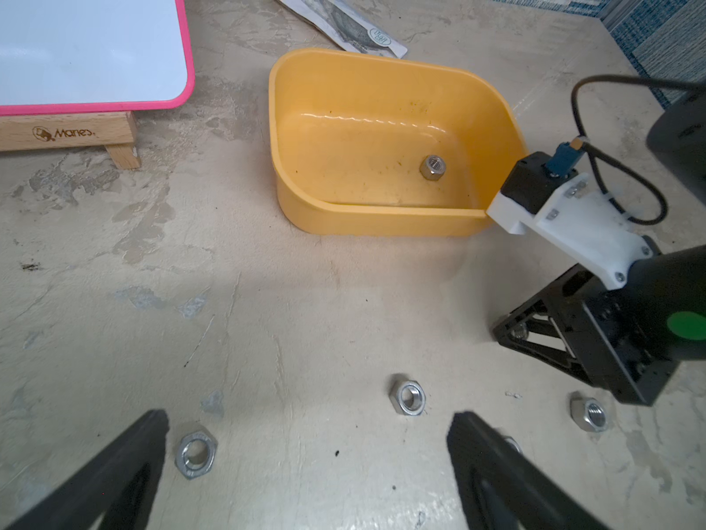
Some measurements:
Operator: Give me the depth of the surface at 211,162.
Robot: approx. 26.4 cm
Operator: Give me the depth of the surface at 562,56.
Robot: approx. 53.2 cm
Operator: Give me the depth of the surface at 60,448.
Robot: approx. 16.6 cm
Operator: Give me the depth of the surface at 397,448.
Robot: approx. 23.3 cm
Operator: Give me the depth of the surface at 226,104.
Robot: approx. 29.3 cm
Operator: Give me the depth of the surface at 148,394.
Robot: approx. 19.0 cm
